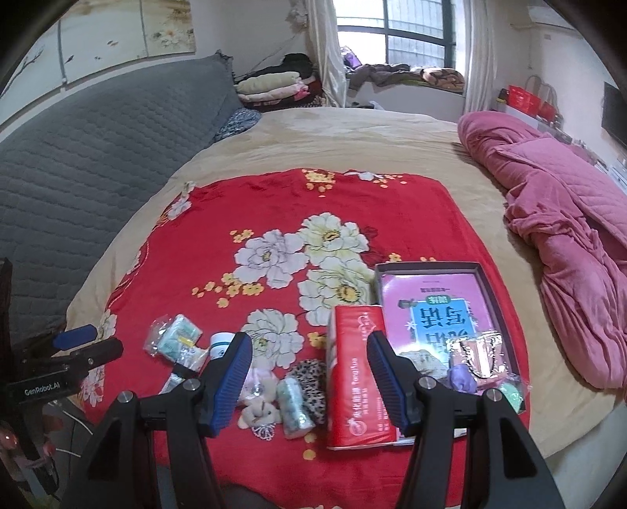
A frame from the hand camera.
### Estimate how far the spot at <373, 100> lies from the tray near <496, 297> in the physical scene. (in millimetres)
2745 mm

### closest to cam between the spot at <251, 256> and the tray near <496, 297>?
the tray near <496, 297>

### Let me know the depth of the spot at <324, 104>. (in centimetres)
188.4 cm

